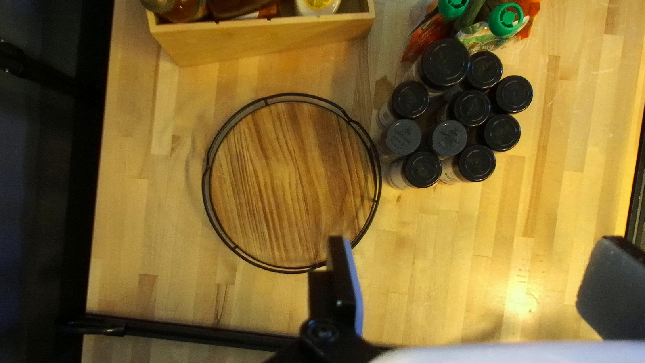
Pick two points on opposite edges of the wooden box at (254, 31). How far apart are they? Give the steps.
True size ≈ 27.2 cm
Edge pixels: (157, 40), (373, 21)
Size in the image = √((373 - 157)² + (40 - 21)²) = 217 px
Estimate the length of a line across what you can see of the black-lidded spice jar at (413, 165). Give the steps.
True size ≈ 3.9 cm
Edge pixels: (412, 154), (415, 187)
Size in the image = √((415 - 412)² + (187 - 154)²) = 33 px
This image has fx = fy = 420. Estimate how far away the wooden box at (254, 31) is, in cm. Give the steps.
Distance from the camera = focal length · true size / size in the image = 420 · 27.2 / 217 = 52.6 cm
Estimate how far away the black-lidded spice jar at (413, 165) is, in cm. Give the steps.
Distance from the camera = focal length · true size / size in the image = 420 · 3.9 / 33 = 49.6 cm
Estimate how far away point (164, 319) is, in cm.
62.5
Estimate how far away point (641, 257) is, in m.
0.128
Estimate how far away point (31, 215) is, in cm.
69.7
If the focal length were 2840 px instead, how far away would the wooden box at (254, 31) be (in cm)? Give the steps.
Distance from the camera = focal length · true size / size in the image = 2840 · 27.2 / 217 = 356.0 cm
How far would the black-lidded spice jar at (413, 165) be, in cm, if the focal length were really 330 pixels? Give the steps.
Distance from the camera = focal length · true size / size in the image = 330 · 3.9 / 33 = 39.0 cm
